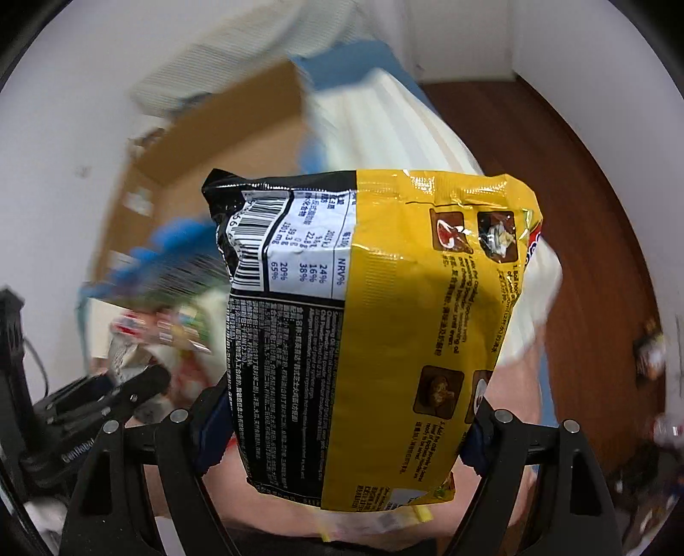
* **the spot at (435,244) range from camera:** 6.2 cm.
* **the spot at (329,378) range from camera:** 6.7 cm.
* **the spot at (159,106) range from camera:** 101.6 cm.
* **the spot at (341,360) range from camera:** 6.6 cm.
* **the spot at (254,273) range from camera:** 6.4 cm.
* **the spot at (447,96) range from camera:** 122.8 cm.
